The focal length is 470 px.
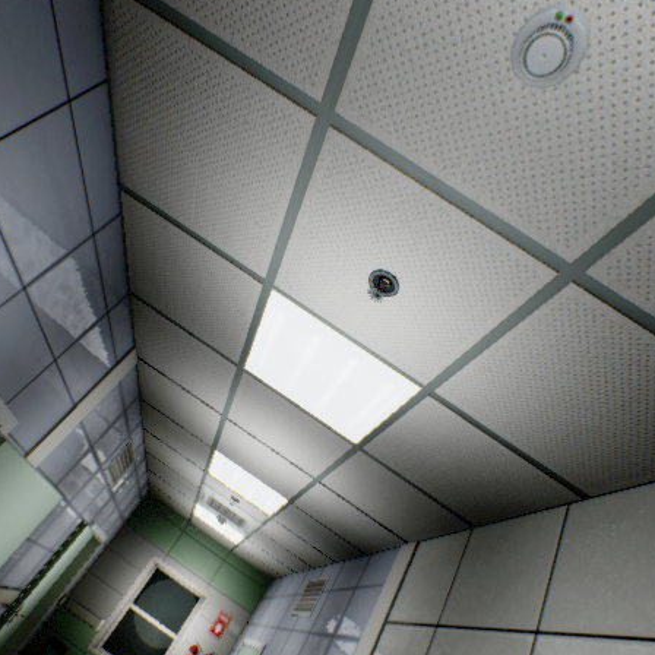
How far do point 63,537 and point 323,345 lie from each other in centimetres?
498

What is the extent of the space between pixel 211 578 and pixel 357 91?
920cm

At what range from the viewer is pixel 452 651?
8.45 feet

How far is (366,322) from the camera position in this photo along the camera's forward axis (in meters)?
2.33

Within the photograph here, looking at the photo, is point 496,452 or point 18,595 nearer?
point 496,452

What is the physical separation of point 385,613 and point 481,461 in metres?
1.79

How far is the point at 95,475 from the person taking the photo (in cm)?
518

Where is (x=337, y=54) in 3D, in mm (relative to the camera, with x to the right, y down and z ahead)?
(23, -852, 1556)

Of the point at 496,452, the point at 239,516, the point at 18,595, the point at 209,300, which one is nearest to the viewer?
the point at 496,452

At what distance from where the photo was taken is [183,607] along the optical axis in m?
8.26

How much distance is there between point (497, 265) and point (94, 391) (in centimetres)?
330

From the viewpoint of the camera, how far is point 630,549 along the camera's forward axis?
2.01 metres

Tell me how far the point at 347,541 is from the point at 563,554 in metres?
2.95

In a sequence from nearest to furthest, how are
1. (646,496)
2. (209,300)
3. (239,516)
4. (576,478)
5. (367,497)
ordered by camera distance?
(646,496), (576,478), (209,300), (367,497), (239,516)

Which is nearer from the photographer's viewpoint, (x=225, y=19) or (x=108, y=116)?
(x=225, y=19)

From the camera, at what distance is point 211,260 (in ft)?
8.53

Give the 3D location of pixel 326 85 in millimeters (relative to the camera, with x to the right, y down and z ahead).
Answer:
(-9, -797, 1633)

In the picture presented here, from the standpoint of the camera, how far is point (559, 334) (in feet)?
6.05

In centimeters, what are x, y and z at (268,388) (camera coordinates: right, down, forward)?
(-43, 45, 331)

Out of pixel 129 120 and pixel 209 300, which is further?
pixel 209 300

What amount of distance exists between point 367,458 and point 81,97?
2.67 meters

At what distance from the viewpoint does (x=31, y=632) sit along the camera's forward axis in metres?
6.63

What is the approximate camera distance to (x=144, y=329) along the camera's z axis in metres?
3.67
